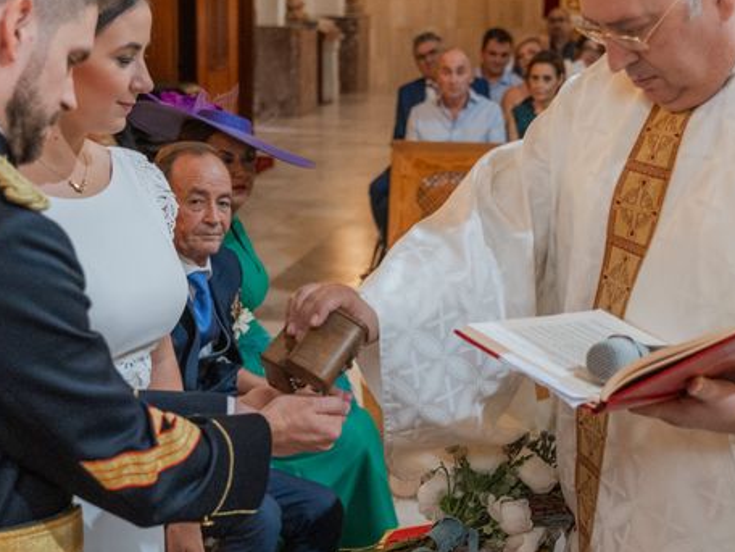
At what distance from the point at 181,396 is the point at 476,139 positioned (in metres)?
7.30

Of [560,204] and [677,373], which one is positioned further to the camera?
[560,204]

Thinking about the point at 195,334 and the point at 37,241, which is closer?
the point at 37,241

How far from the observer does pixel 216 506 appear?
6.56 feet

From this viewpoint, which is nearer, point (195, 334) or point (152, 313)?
point (152, 313)

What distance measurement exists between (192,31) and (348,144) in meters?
4.82

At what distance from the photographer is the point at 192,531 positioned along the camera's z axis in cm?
307

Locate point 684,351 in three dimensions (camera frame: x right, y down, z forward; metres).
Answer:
(0.44, 0.10, 2.20)

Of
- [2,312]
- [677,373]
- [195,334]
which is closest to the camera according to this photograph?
[2,312]

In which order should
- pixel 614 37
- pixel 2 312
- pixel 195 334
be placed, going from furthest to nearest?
pixel 195 334
pixel 614 37
pixel 2 312

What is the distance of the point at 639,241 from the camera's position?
281cm

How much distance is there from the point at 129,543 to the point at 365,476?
70.9 inches

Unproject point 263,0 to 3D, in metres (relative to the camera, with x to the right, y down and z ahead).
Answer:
(-1.22, -3.22, 18.55)

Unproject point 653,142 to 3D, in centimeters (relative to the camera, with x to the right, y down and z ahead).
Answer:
(51, -24, 287)

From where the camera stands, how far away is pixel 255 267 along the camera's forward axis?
15.1 ft

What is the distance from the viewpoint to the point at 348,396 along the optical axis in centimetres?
261

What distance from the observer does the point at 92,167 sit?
8.41 ft

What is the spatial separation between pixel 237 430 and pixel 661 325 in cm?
93

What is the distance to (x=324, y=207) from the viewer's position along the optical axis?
41.6 ft

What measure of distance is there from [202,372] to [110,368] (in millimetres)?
2117

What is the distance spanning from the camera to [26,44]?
1801 millimetres

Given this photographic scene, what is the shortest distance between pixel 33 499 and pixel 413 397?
3.90 feet

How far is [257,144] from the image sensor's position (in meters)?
4.49
